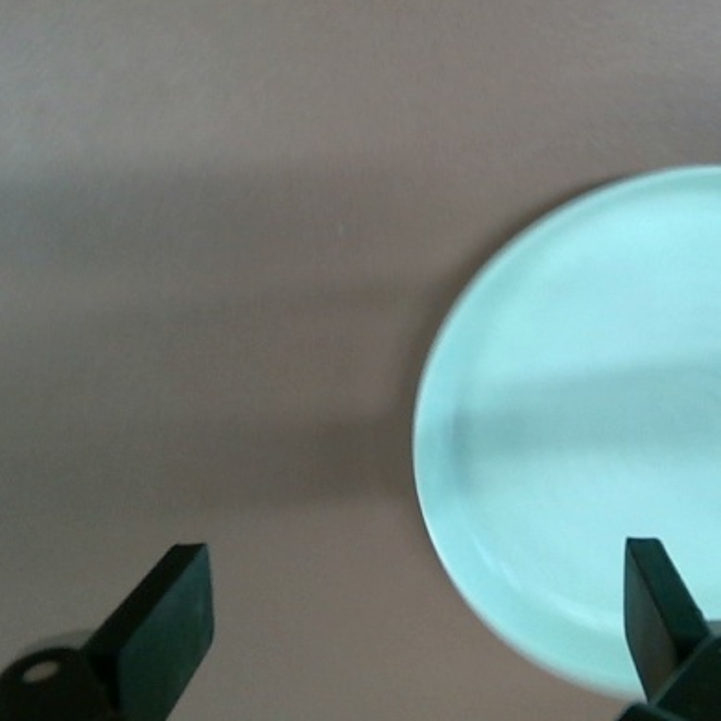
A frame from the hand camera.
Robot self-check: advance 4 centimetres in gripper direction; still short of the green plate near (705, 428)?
Yep
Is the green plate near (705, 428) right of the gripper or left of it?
Right
